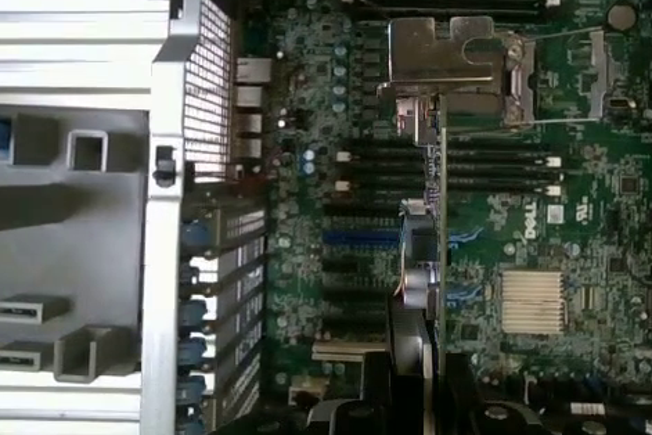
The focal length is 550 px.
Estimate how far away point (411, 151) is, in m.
0.395
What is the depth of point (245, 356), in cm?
34.9
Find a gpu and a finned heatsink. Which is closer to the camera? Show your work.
Gpu: at (432, 279), depth ≈ 13.6 cm
Finned heatsink: at (543, 305), depth ≈ 38.8 cm
Comparison: 13.6 < 38.8
Closer: gpu
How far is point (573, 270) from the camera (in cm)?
39.3
